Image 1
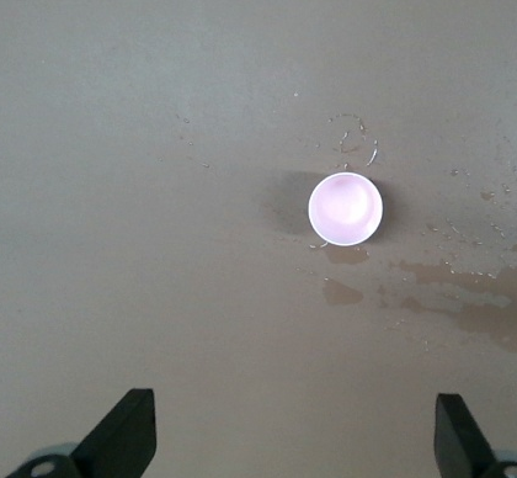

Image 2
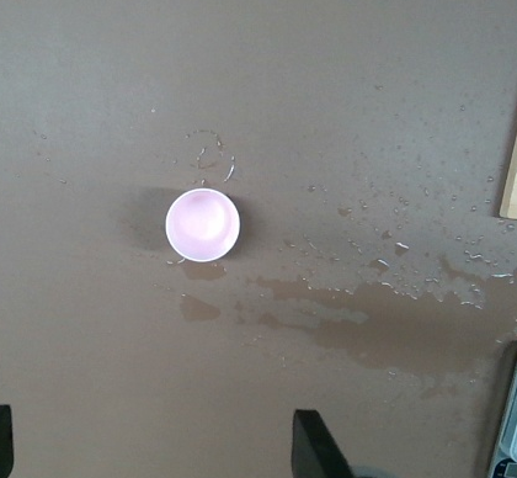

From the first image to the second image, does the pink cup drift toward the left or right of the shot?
left

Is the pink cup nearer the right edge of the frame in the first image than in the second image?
yes

